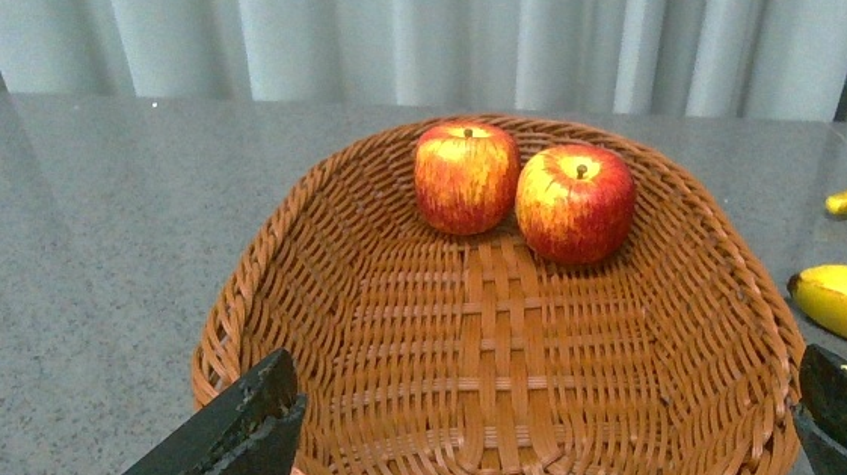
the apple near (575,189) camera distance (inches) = 13.1
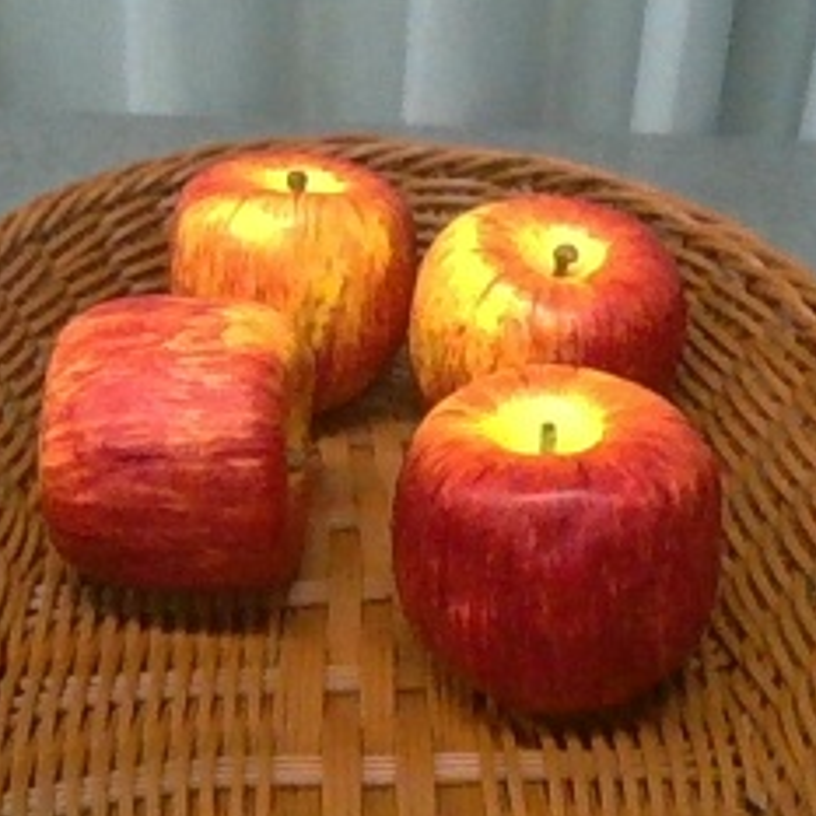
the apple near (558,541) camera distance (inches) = 10.2
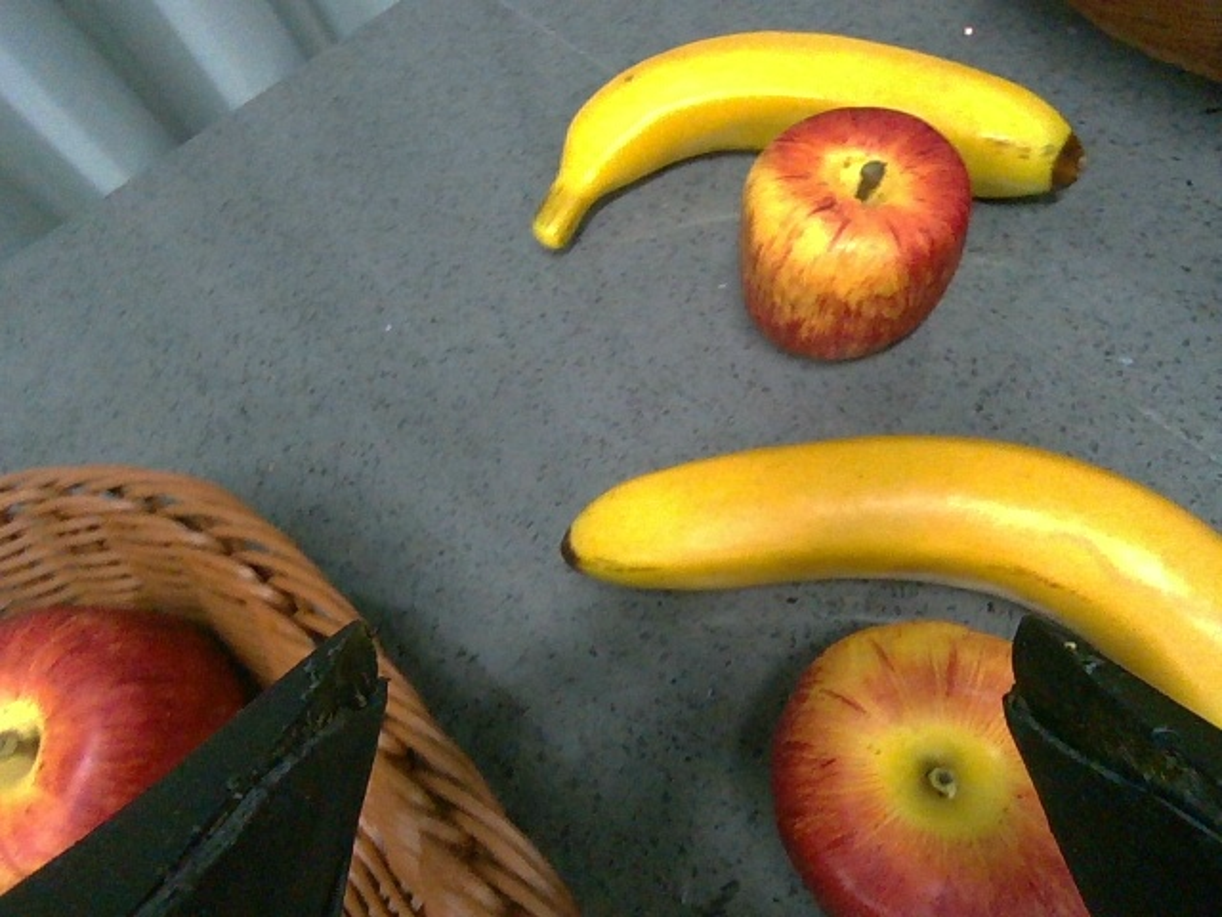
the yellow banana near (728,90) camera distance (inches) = 11.3
